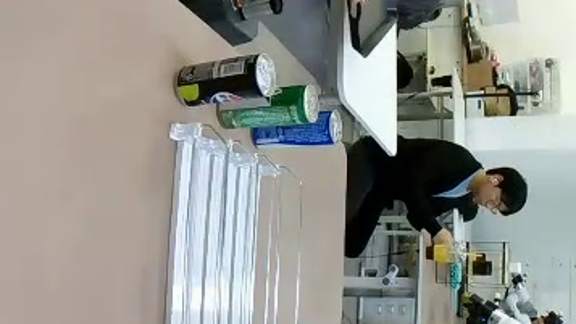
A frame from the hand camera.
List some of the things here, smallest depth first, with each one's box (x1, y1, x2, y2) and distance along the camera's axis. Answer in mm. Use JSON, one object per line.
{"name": "black soda can", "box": [176, 53, 278, 106], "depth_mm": 635}
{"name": "green soda can", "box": [218, 85, 319, 129], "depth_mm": 738}
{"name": "blue soda can", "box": [252, 110, 342, 147], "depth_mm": 831}
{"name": "cardboard box", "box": [461, 60, 494, 92], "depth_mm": 4235}

